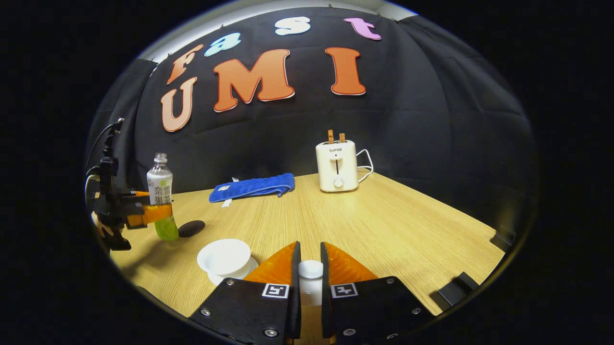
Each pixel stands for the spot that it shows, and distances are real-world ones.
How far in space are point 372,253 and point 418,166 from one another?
0.644m

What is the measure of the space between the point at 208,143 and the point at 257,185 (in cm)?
37.7

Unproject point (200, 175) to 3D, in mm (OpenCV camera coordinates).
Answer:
(-566, -7, 673)

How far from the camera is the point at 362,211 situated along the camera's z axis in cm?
33.6

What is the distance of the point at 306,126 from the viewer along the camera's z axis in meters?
0.651

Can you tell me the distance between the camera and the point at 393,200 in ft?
1.166

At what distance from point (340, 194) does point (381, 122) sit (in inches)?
19.36

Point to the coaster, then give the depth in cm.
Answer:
(190, 228), 30.2 cm

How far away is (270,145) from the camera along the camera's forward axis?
26.23 inches

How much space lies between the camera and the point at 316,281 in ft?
0.272

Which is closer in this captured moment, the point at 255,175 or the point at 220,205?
the point at 220,205

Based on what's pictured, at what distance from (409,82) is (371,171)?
22.85 inches

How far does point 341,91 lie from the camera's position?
0.597m

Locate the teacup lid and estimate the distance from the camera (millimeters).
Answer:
(310, 269), 95 millimeters

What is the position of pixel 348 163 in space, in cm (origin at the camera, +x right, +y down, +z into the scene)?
(12.0, -4.5, 45.1)

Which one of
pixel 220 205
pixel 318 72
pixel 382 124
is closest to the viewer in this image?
pixel 220 205

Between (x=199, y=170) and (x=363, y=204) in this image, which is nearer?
(x=363, y=204)

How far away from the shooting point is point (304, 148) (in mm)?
686

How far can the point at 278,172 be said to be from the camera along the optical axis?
0.716 metres
